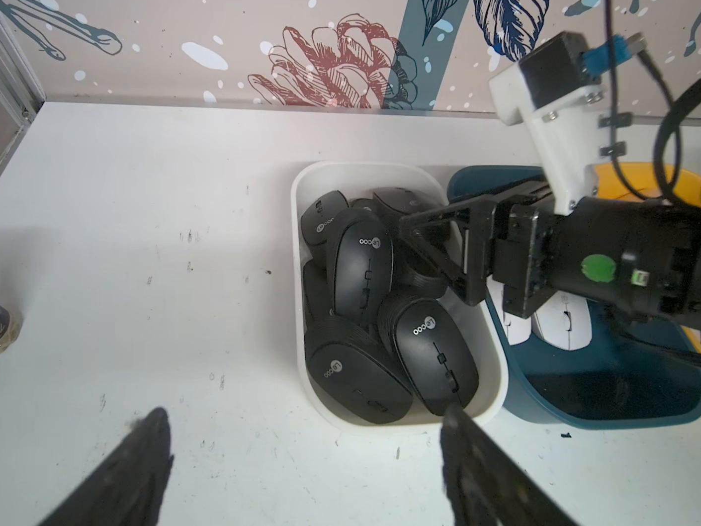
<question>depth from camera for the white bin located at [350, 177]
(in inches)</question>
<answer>14.9 in</answer>
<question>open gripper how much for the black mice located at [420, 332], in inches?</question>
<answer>2.1 in</answer>
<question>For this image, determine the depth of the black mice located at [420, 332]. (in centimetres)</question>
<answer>26.6 cm</answer>
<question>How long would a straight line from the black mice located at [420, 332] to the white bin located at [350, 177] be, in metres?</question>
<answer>0.178 m</answer>
